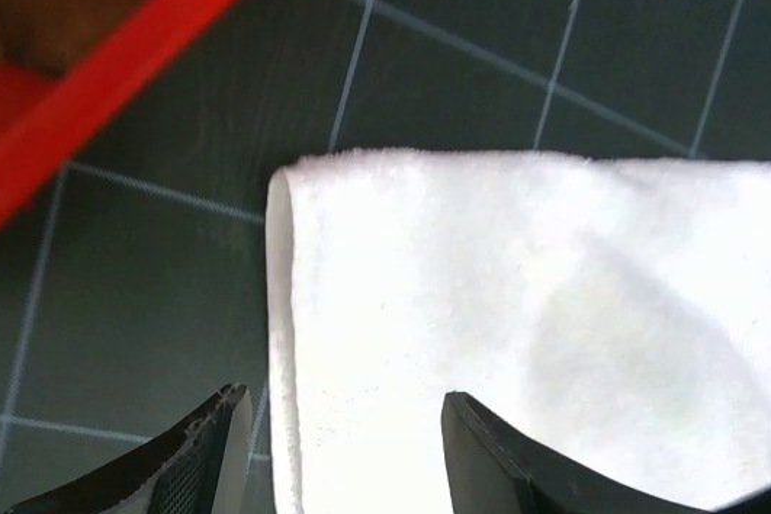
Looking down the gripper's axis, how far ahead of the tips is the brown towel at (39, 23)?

13.1 cm.

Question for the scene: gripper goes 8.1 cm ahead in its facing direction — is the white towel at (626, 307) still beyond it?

Yes.

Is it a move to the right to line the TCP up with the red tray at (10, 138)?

No.

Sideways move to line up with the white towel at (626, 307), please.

15.9 cm to the right.

